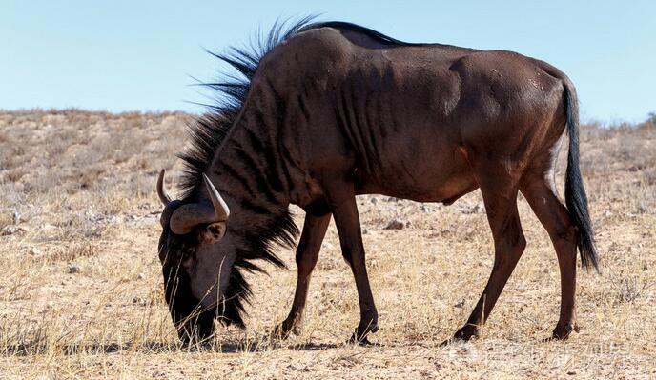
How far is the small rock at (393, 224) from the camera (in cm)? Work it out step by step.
Edge pixels: (385, 226), (405, 226)
Real size ≈ 27.7 cm
Size in pixels = 405 − 385 = 20 px
Focal length ≈ 1600 px
Depth = focal length × real size / size in pixels = 1600 × 27.7 / 20 = 2216.0 cm
